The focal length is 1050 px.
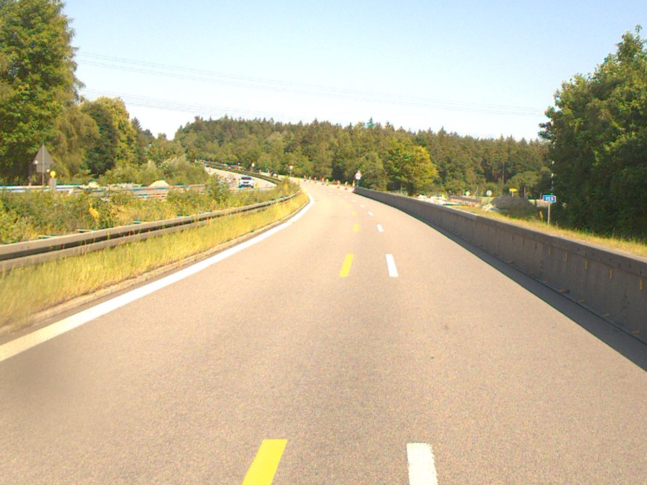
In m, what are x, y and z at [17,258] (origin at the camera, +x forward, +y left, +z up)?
(13.23, 3.71, -0.17)

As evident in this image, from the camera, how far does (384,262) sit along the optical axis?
21220mm

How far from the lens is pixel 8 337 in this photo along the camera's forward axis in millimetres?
10781

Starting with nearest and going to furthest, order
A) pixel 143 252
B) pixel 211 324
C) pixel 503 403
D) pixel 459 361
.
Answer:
pixel 503 403, pixel 459 361, pixel 211 324, pixel 143 252

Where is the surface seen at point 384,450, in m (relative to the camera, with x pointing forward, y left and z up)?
(6.19, -0.36, -1.15)

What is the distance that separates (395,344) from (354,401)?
264 centimetres

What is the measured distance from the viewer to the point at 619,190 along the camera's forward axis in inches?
1993

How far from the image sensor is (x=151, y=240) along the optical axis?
19.6m

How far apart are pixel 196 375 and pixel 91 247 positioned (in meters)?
8.03

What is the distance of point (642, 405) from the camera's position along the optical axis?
7.38 m

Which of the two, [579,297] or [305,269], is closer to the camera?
[579,297]

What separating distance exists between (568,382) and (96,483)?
4.09 m

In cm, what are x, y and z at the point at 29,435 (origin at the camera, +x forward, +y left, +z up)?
(673, 180, -113)

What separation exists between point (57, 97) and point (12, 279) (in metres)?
59.7

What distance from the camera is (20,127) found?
5941cm

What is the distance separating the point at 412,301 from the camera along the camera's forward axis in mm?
14197

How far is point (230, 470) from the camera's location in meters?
5.90

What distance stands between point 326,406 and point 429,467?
1.56 m

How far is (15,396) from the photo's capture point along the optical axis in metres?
7.83

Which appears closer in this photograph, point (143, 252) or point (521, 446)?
point (521, 446)

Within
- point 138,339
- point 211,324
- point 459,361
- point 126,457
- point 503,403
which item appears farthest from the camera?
point 211,324

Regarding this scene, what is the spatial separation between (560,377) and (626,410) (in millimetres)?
1105

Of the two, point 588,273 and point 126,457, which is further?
point 588,273
